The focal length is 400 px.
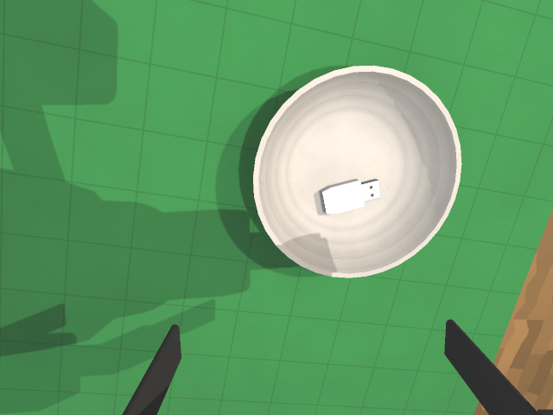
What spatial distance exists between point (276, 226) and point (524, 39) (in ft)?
0.633

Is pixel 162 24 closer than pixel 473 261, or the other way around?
pixel 162 24

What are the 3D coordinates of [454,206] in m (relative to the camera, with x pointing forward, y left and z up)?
(0.275, -0.122, 0.001)

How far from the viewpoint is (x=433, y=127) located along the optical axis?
234 mm

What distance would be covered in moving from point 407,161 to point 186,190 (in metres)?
0.140

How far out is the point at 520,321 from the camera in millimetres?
1387

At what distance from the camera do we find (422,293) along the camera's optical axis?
0.291 meters

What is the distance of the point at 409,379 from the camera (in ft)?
1.025

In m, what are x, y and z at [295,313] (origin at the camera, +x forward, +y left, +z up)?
(0.281, -0.014, -0.075)

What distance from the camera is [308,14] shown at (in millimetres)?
227

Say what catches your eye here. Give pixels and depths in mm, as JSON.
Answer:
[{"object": "plug", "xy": [349, 195], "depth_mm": 250}, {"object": "bowl", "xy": [362, 146], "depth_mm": 249}]

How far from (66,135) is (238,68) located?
105 millimetres

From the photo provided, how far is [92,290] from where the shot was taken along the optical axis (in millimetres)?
255

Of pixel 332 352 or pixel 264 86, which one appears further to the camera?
pixel 332 352

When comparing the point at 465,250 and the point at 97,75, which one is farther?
the point at 465,250

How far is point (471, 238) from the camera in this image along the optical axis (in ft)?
0.932

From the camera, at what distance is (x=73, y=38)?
0.700ft

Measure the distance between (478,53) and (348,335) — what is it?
8.18 inches
